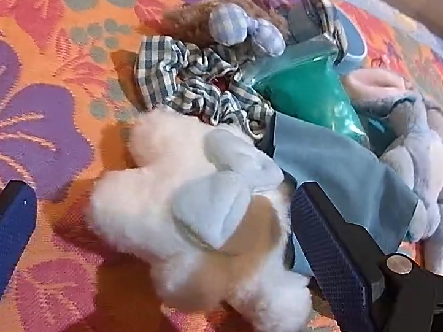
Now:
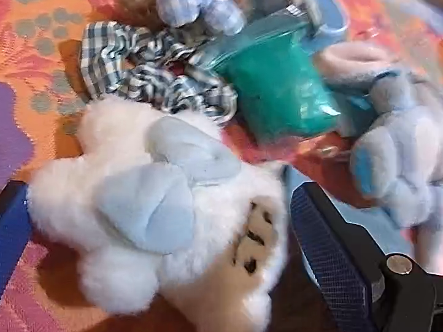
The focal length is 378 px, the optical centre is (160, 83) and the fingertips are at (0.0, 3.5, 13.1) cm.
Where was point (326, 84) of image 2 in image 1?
[353, 107]
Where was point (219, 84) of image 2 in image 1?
[260, 101]
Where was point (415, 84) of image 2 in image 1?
[429, 110]
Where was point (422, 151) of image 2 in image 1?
[434, 172]
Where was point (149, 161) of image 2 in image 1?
[214, 170]
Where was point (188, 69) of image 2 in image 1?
[232, 85]
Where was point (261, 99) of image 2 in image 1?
[298, 117]
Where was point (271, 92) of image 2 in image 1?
[308, 111]
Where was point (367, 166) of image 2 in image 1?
[388, 182]
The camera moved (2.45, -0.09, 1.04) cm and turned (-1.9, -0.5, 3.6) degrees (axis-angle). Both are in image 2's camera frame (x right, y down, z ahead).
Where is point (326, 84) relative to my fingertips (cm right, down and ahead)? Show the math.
In image 1: (353, 107)
Lens distortion: too large to triangulate
Depth ≈ 20.2 cm
Right of the camera ≈ 9.5 cm
Down from the camera ≈ 0.1 cm
From the fingertips = (right, down, depth) - fingertips = (9.5, 0.1, 20.2) - (0.0, 3.5, 13.1) = (9.5, -3.4, 7.1) cm
Between the fingers? no
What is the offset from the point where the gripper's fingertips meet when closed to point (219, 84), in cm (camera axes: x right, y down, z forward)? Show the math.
In image 1: (260, 101)
Lens distortion: small
Corrected for the turn = (260, 101) rotated by (1.9, 0.5, -3.6) degrees = (264, 82)
Shift in x = 264 - 219 = 45 px
Pixels from centre = 264 - 160 = 104 px
Depth = (focal length * move right - pixels from centre * move ahead) / shift = (378 * 2.45 - 104 * 1.04) / 45 = (926.1 - 108.16) / 45 = 817.94 / 45 = 18.2 cm
Right of the camera = (x - centre x) * depth / focal length = (219 - 160) * 18.2 / 378 = 2.8 cm
Down from the camera = (y - centre y) * depth / focal length = (84 - 83) * 18.2 / 378 = 0.0 cm
From the fingertips = (right, down, depth) - fingertips = (2.8, 0.0, 18.2) - (0.0, 3.5, 13.1) = (2.8, -3.5, 5.1) cm
Between the fingers? no
